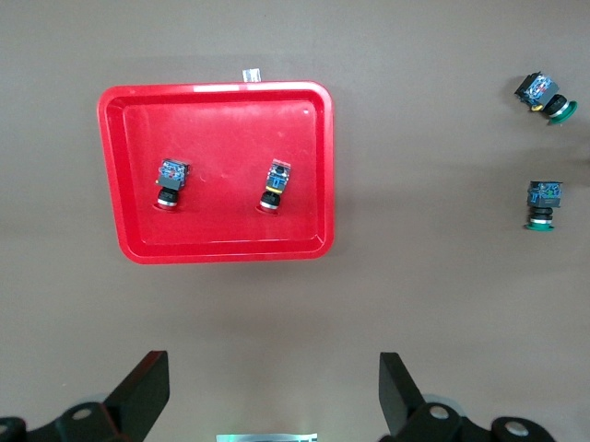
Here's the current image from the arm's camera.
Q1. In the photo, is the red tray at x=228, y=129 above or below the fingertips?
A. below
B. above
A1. B

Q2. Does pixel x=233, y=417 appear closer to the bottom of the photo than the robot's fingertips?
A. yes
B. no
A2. A

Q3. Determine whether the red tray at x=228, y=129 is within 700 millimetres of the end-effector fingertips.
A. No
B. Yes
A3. B

